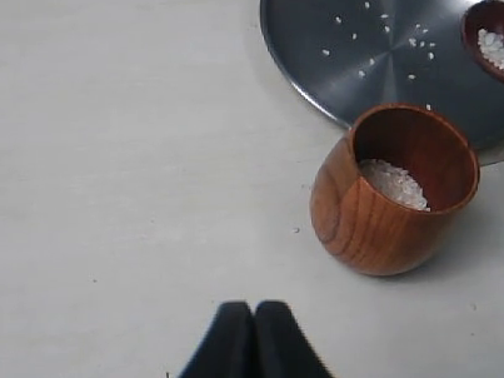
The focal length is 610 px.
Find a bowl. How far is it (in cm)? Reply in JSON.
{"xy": [379, 237], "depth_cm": 29.9}
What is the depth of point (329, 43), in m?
0.45
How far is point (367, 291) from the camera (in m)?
0.35
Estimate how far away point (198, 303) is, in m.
0.32
